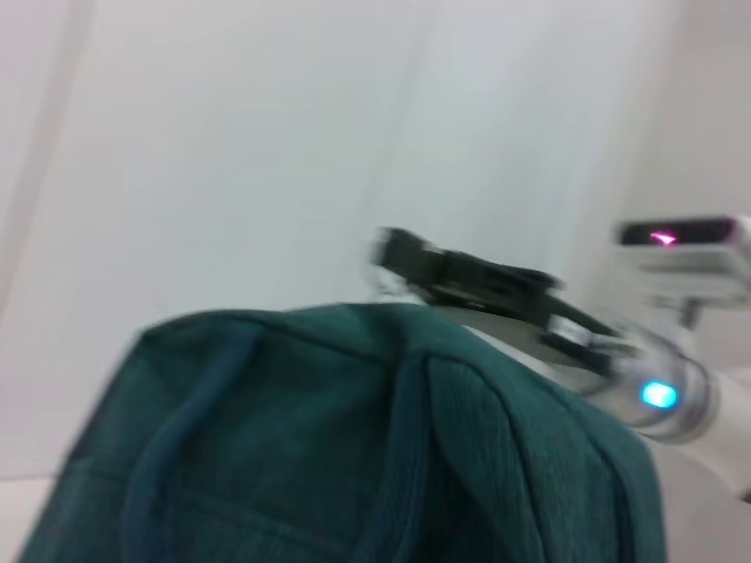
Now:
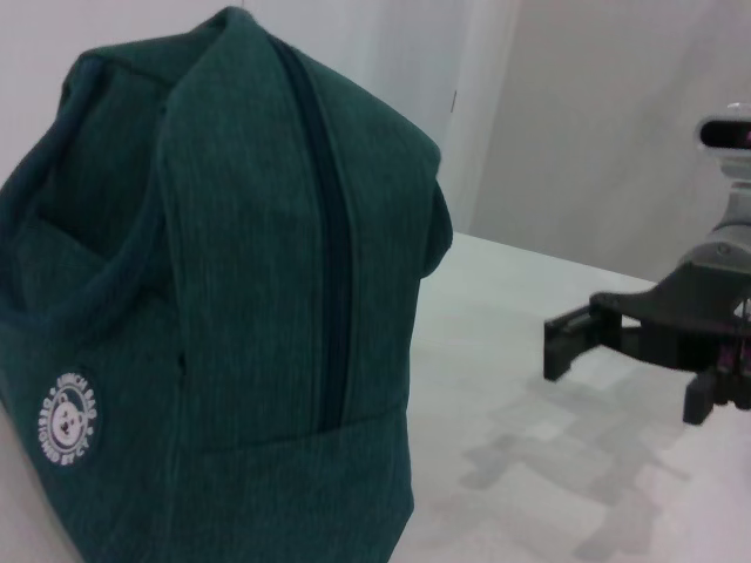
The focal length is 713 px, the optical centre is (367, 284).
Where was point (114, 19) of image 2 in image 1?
[253, 264]
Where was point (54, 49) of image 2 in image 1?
[196, 281]
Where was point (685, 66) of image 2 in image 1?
out of view
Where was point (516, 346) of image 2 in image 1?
out of view
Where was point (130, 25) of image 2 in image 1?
[265, 270]
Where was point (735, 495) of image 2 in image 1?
out of view
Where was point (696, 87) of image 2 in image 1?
out of view
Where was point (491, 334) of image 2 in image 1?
out of view
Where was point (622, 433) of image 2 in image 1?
out of view
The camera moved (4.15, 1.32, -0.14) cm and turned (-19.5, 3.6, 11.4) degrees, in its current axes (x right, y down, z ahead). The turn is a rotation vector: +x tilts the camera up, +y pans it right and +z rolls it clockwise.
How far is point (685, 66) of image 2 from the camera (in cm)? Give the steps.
Same point in image 1: out of view, so can't triangulate
Estimated depth ≈ 144.2 cm
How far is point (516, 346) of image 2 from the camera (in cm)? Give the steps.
Same point in image 1: out of view, so can't triangulate
Estimated depth ≈ 51.7 cm
